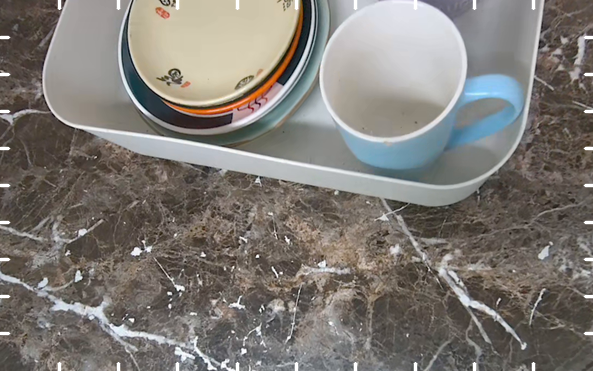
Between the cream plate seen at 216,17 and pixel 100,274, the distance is 244 mm.
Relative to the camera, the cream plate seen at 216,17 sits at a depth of 362 mm.
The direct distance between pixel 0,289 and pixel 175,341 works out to 200 mm.
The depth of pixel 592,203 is 243 mm.
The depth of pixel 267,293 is 311 mm.
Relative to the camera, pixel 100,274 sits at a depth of 370 mm.
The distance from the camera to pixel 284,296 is 305 mm.
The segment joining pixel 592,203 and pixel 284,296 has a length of 251 mm.
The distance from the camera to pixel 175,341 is 327 mm.
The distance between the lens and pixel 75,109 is 345 mm.
